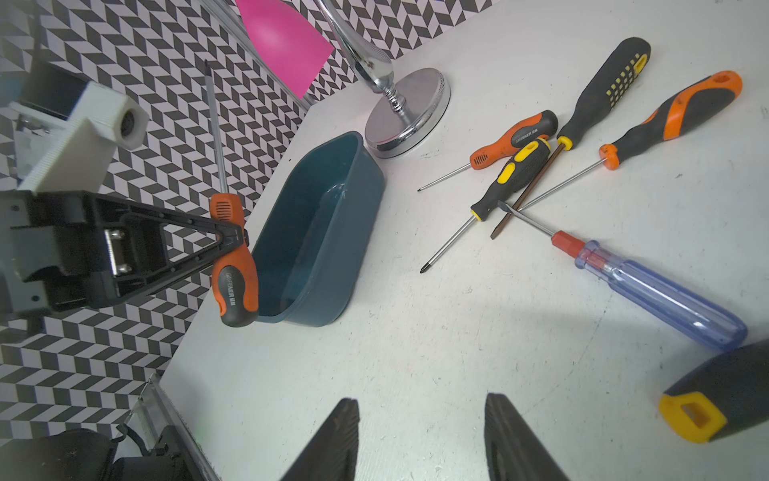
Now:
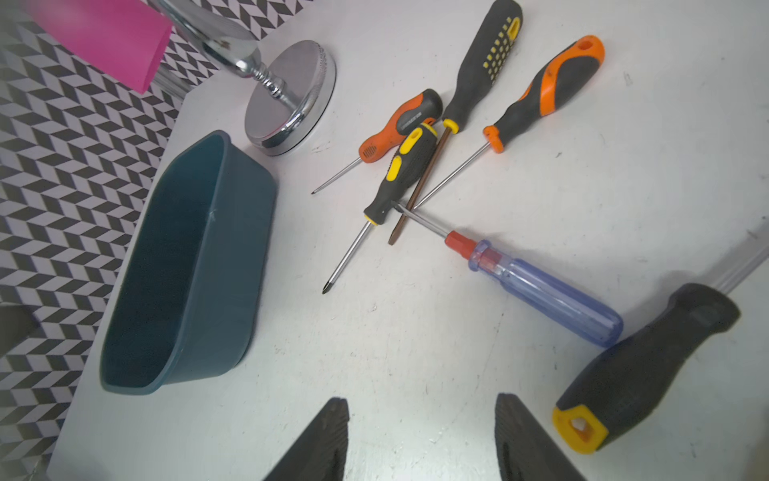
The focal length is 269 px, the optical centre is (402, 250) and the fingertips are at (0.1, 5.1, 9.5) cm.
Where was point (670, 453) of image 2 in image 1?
out of view
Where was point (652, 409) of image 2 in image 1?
out of view
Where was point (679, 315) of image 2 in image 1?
out of view
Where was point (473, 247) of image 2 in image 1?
[581, 246]
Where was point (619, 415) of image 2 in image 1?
[741, 408]
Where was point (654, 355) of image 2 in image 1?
out of view
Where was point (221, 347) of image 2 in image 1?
[325, 303]
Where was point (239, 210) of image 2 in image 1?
[359, 194]
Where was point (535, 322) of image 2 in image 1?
[641, 323]
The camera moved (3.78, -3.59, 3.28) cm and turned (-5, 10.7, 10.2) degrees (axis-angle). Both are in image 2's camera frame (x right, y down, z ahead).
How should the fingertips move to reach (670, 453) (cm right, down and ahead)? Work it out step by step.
Match in image 1: out of view, so can't triangulate
Depth ≈ 11.2 cm
Right of the camera ≈ 11.2 cm
Down from the camera ≈ 8.0 cm
Offset = (right, down, depth) - fingertips = (11.2, 8.0, 11.2) - (0.1, 5.1, 9.5) = (11.1, 2.9, 1.7) cm
Between the fingers? no
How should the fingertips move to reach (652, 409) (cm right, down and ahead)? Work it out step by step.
Match in image 1: out of view, so can't triangulate
Depth ≈ 10.5 cm
Right of the camera ≈ 9.8 cm
Down from the camera ≈ 5.8 cm
Offset = (right, down, depth) - fingertips = (9.8, 5.8, 10.5) - (0.1, 5.1, 9.5) = (9.7, 0.7, 1.0) cm
Between the fingers? no
